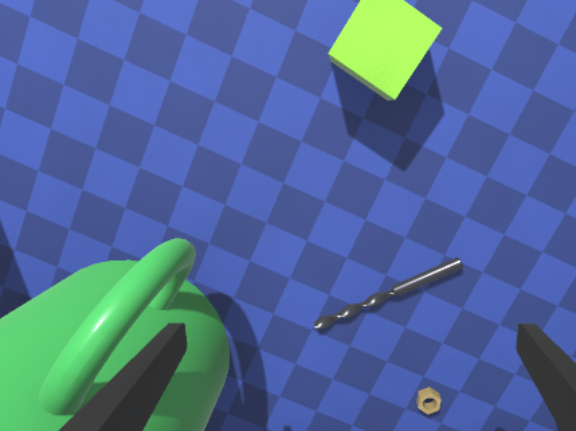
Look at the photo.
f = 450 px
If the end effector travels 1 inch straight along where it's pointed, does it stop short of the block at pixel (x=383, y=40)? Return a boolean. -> True
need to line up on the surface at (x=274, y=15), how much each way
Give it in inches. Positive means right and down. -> (-1.1, -3.4)
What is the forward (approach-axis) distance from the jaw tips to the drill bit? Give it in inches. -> 2.8
